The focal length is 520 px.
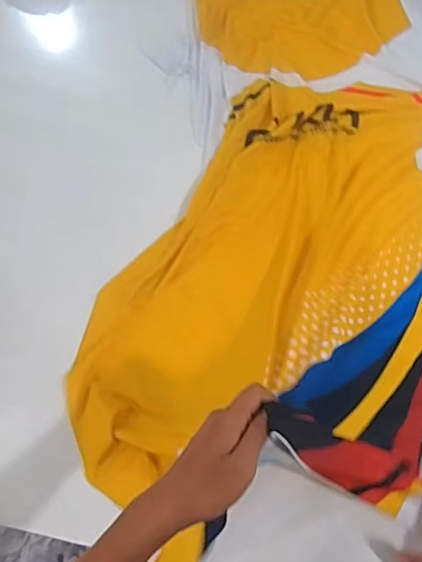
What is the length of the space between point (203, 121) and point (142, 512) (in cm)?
60.3

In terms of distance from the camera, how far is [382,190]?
0.73 meters

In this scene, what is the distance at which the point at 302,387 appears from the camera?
1.728ft

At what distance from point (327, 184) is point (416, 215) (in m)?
0.14

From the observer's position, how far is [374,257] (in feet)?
2.27

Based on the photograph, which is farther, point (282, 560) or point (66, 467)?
point (66, 467)

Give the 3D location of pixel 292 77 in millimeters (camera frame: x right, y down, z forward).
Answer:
(133, -327, 832)

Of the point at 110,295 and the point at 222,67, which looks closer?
the point at 110,295

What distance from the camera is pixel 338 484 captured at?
50.3 cm

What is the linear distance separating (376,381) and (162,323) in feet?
0.93

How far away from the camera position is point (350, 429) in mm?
534

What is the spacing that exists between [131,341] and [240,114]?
0.39 m

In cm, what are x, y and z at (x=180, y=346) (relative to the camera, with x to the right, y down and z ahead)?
(-3.7, 8.6, 69.0)

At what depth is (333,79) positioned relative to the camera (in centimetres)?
83.7

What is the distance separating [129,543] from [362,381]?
1.007ft

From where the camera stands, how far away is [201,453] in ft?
1.38

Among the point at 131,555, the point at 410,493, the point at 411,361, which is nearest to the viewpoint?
the point at 131,555

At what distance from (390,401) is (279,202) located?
318 mm

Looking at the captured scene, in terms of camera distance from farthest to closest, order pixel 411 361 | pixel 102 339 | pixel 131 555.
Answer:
pixel 102 339 > pixel 411 361 > pixel 131 555

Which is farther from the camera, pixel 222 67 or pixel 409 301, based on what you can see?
pixel 222 67

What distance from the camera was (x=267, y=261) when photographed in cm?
71.0

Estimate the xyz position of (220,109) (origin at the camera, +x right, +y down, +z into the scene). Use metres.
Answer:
(0.018, -0.274, 0.840)

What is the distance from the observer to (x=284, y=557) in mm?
564
